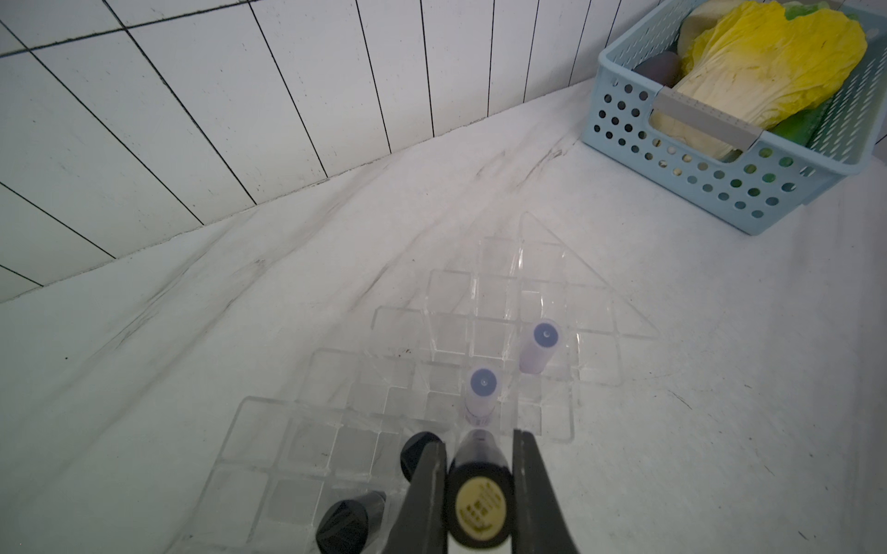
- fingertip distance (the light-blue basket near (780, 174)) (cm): 30.3
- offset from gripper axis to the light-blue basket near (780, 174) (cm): right by 24.1 and up by 4.9
